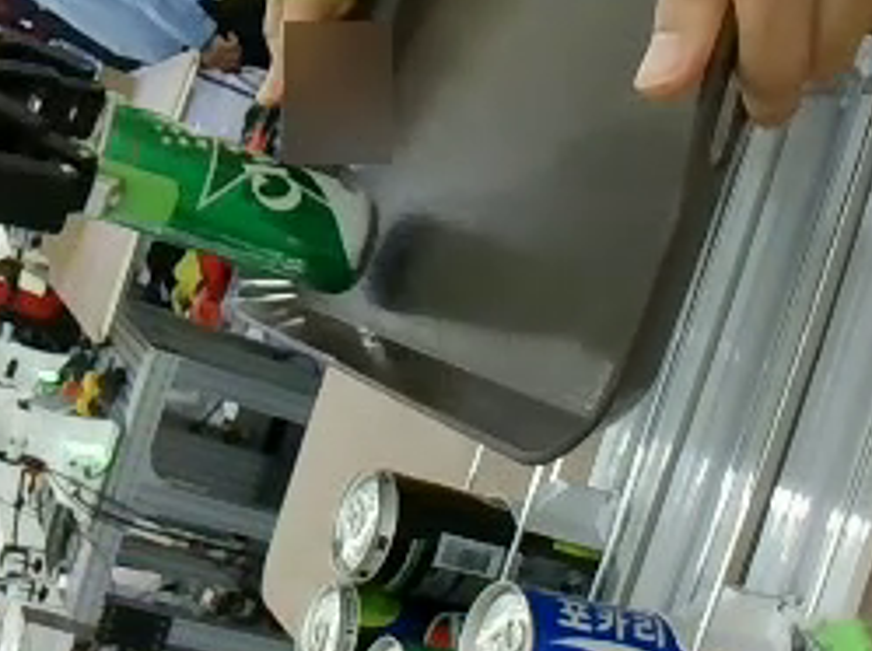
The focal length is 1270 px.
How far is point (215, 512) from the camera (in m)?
2.668
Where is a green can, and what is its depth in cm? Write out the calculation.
Location: (281, 218)
Endpoints: (215, 253), (249, 157)
Size in pixels = √((249 − 215)² + (253 − 157)²) = 102 px
Physical size ≈ 4.5 cm
Depth = focal length × physical size / size in pixels = 1270 × 4.5 / 102 = 56.0 cm
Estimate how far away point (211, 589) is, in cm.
309.8
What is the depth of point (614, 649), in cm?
48.0
